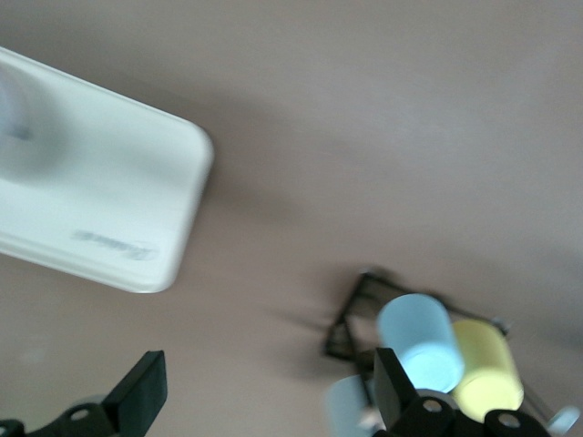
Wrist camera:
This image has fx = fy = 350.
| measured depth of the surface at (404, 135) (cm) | 40.2 |
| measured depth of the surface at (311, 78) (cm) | 37.6 |
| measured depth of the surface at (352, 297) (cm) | 46.8 |
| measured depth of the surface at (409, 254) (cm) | 45.3 |
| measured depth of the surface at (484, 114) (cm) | 39.9 |
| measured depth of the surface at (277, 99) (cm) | 38.2 |
